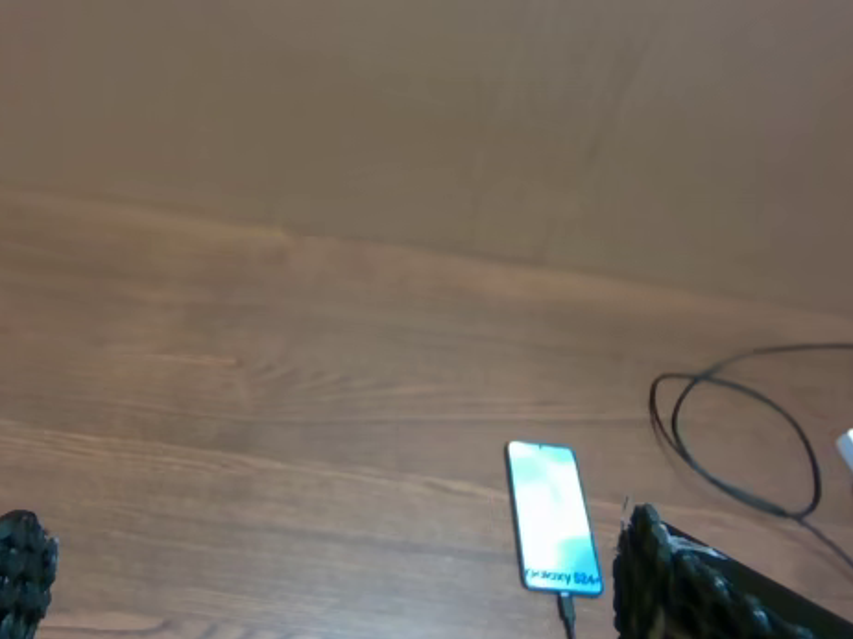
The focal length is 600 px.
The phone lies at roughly 0.585 m from the camera.
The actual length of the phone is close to 0.157 m.
